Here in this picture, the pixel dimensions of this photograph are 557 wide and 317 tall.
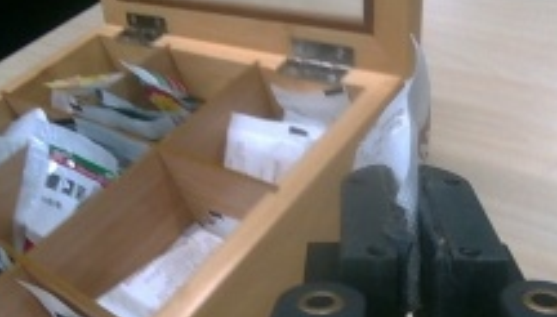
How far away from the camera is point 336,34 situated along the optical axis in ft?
0.861

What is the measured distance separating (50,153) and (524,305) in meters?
0.256

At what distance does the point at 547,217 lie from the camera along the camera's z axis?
0.255 m

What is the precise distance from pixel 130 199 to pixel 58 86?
4.71 inches

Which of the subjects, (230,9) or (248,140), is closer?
(248,140)

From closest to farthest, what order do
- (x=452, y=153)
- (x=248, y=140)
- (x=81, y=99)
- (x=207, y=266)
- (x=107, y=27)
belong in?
(x=207, y=266)
(x=248, y=140)
(x=452, y=153)
(x=81, y=99)
(x=107, y=27)

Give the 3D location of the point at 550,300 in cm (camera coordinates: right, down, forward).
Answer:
(3.5, 1.8, 6.8)

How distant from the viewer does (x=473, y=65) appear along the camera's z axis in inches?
14.36

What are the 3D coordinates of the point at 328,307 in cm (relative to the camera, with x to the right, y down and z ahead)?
(0.6, 1.9, 7.0)

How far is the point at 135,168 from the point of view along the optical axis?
0.811 ft

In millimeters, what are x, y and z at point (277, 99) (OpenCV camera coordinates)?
(0, -30, 289)

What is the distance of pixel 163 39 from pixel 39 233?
0.129 metres

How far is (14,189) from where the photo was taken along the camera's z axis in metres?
0.284

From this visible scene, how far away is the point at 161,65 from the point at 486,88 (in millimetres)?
197

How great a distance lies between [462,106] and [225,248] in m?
0.202

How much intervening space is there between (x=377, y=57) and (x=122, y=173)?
0.399 ft

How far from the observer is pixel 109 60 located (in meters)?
0.380

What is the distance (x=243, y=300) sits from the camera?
19.7 centimetres

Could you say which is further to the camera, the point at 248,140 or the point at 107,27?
the point at 107,27

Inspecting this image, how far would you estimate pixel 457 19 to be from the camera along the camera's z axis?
41.6cm

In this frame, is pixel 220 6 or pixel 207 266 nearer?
pixel 207 266

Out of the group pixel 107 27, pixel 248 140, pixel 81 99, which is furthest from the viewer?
pixel 107 27

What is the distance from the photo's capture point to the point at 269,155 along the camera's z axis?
10.28 inches
